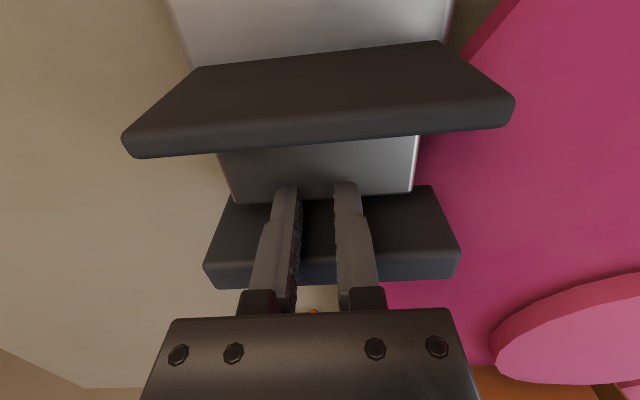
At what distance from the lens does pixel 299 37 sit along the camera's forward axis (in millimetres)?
121

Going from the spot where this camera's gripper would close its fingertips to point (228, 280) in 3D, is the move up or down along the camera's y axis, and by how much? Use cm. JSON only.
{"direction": "down", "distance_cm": 3.7}

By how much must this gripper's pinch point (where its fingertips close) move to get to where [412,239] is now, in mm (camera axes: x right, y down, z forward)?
(40, 18, -12)

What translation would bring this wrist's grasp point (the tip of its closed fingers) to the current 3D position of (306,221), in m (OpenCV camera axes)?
(-0.006, 0.011, 0.002)

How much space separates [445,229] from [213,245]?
0.103 metres

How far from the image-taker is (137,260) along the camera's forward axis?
0.257 metres

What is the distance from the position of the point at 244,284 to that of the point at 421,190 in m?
0.097

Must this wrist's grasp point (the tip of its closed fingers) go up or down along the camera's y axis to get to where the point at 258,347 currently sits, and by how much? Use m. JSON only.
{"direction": "down", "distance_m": 0.035}

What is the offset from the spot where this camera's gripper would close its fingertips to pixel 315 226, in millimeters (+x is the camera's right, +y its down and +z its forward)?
(-1, 13, -1)

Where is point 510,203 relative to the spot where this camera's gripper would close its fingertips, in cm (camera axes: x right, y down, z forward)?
(10.4, 0.3, 2.1)

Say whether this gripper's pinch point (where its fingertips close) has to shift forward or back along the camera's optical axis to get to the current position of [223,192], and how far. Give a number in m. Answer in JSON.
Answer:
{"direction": "forward", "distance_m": 0.072}

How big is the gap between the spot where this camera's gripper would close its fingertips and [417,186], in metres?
0.053

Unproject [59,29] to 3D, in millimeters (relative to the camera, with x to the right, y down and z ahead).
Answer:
(-126, -83, 136)

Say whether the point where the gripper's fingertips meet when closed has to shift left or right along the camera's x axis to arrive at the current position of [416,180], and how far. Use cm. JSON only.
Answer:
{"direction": "right", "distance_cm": 5.0}

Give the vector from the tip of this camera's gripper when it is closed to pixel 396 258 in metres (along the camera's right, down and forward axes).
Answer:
(0.032, 0.025, -0.017)

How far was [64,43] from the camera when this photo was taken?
0.458 ft

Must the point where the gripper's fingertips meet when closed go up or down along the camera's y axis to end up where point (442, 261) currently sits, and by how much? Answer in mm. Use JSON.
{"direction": "down", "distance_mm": 26}

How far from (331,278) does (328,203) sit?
3.7 centimetres

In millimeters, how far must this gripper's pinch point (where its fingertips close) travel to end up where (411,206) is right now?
45

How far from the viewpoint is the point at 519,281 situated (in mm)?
200
